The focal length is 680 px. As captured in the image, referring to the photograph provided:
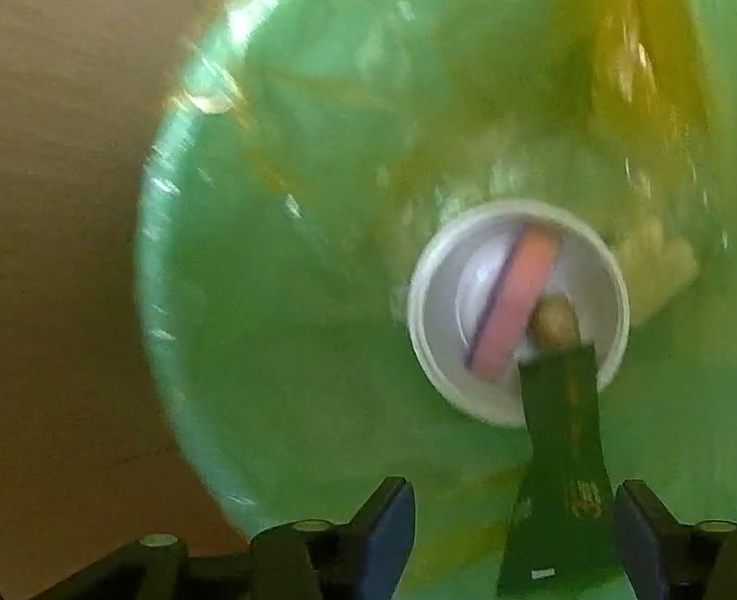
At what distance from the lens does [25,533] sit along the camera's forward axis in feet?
1.277

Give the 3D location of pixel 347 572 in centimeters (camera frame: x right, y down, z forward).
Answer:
(-0.4, 4.0, 9.7)

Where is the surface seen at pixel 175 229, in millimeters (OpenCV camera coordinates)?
(-89, -32, 309)

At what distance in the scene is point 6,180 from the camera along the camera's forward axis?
0.291 metres

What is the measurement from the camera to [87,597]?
0.262 feet

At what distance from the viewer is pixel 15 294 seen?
1.069 ft

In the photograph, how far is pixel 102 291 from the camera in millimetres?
380

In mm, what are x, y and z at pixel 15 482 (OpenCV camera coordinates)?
(-218, 104, 370)

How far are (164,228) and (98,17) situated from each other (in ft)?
0.344

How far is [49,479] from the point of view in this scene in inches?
15.58

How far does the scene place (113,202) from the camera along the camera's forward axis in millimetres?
356

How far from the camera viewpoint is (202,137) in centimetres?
30.7

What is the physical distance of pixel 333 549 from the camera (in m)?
0.101
